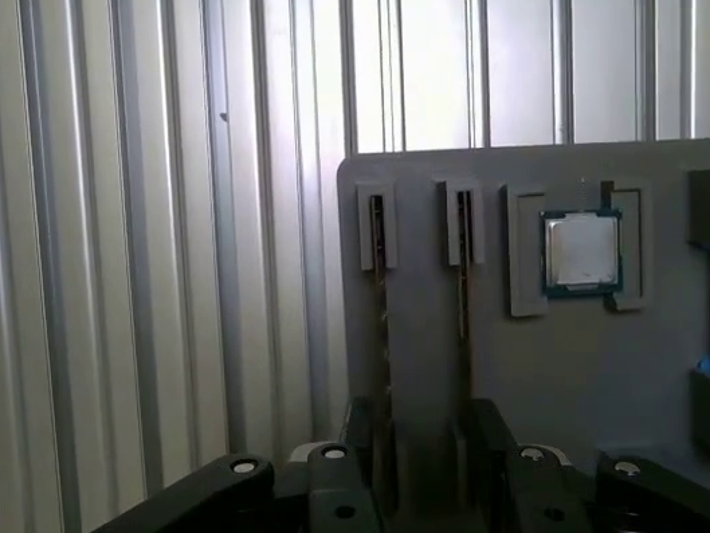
For this image, is the grey parts holder located at (424, 191) less than 55cm away from the camera?
Answer:
yes
For this image, is the square silver processor chip located at (580, 254) less than 12cm away from the camera?
Answer:
no
For this image, is the point at (62, 289) less than 10cm away from the camera?
Answer:
no
For this image, is the point at (614, 94) less than 50cm away from the camera?
Answer:
yes
For this image, is the point at (471, 194) less than 53cm away from the camera?
Answer:
yes
For this image, is the point at (192, 124) less than 10cm away from the camera?
Answer:
no
Which one's nearer, the point at (379, 365) or the point at (349, 438)?
Answer:
the point at (349, 438)
